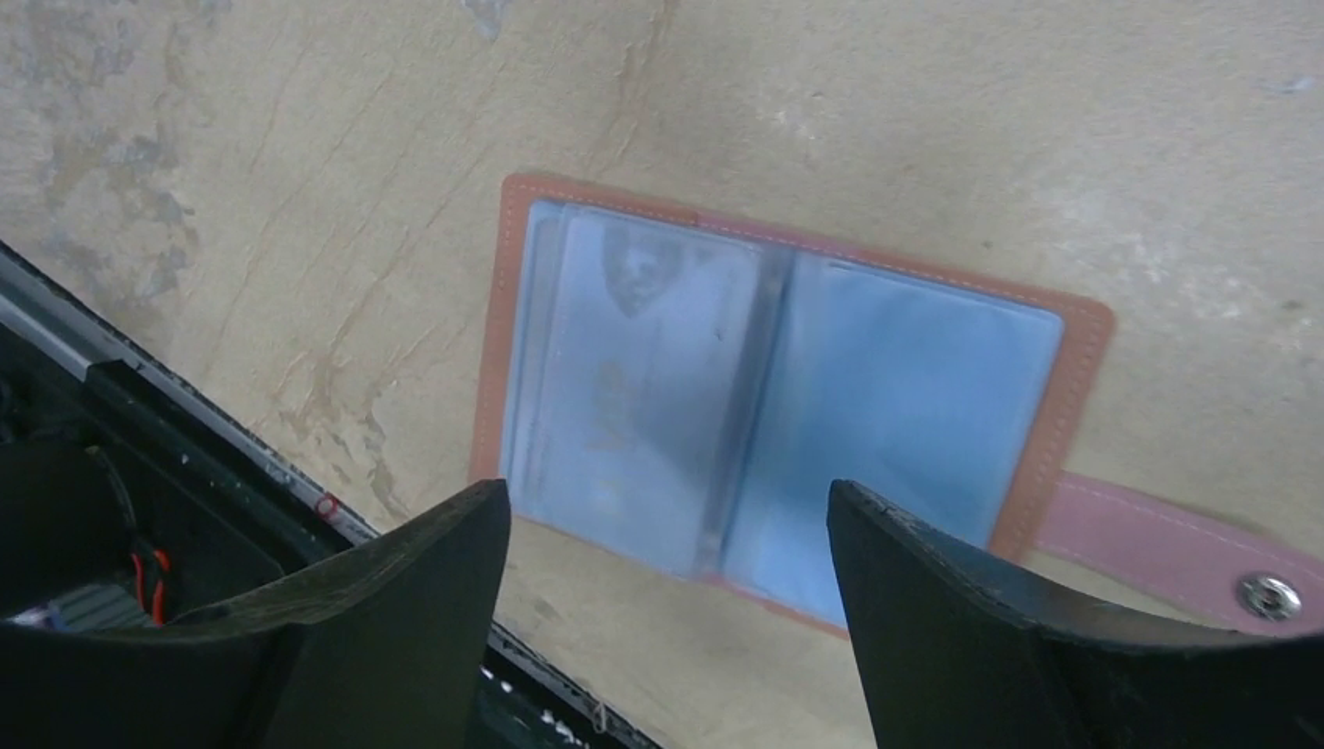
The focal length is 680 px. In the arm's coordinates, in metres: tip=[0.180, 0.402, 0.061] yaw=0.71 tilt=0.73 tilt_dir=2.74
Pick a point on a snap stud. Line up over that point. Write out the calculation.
Snap stud: pixel (1268, 593)
Spot straight below the gripper: (719, 458)
Offset right in the image: about 0.129 m
Offset up in the image: about -0.022 m
Image right, in the arm's axes = (cos(yaw), sin(yaw)) = (cos(0.71), sin(0.71)) = (0.758, 0.652)
Image up, in the arm's axes = (-sin(yaw), cos(yaw)) = (-0.652, 0.758)
Move = offset right * image right + offset up * image up = 0.129 * (0.758, 0.652) + (-0.022) * (-0.652, 0.758) = (0.112, 0.067) m
New position = tip + move = (0.180, 0.402) + (0.112, 0.067) = (0.292, 0.469) m
Distance to move = sqrt(0.112^2 + 0.067^2) = 0.131 m
Lined up before the move (within 0.02 m)? 0.131 >= 0.02, so no
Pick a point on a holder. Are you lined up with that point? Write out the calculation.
Holder: pixel (923, 392)
Spot straight below the gripper: (719, 458)
Offset right in the image: about 0.051 m
Offset up in the image: about 0.021 m
Image right, in the arm's axes = (cos(yaw), sin(yaw)) = (cos(0.71), sin(0.71)) = (0.758, 0.652)
Image up, in the arm's axes = (-sin(yaw), cos(yaw)) = (-0.652, 0.758)
Move = offset right * image right + offset up * image up = 0.051 * (0.758, 0.652) + 0.021 * (-0.652, 0.758) = (0.025, 0.049) m
New position = tip + move = (0.180, 0.402) + (0.025, 0.049) = (0.205, 0.451) m
Distance to move = sqrt(0.025^2 + 0.049^2) = 0.055 m
Lined up (within 0.02 m)? 0.055 >= 0.02, so no
